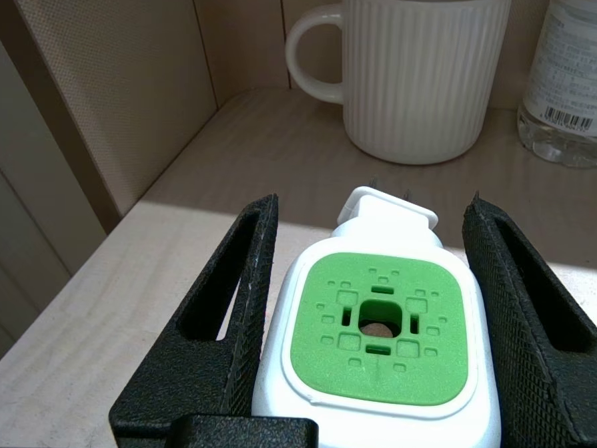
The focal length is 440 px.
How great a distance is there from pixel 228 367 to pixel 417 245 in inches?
1.99

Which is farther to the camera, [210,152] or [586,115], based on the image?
[210,152]

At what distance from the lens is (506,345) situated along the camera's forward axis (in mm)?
80

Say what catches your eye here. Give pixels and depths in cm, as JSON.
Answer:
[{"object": "white ribbed mug", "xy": [412, 68], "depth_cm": 21.5}]

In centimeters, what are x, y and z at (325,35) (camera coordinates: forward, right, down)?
(25.7, 1.7, -11.2)

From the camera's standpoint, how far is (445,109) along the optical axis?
0.755 feet

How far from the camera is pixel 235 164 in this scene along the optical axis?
0.272 m

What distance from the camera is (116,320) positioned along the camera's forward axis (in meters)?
0.194

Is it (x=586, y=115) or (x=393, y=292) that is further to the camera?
(x=586, y=115)

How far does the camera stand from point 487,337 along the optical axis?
0.085m

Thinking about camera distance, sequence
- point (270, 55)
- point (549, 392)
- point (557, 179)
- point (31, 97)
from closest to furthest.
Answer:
point (549, 392)
point (31, 97)
point (557, 179)
point (270, 55)

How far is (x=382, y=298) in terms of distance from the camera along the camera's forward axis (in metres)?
0.088

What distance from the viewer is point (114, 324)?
192mm

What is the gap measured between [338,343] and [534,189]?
20.0cm

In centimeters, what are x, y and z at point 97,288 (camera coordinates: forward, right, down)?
(20.7, -9.2, 3.0)

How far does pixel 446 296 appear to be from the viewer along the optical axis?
3.43 inches

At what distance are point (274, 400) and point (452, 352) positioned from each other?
0.035 meters

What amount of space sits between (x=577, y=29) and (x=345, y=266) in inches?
7.77
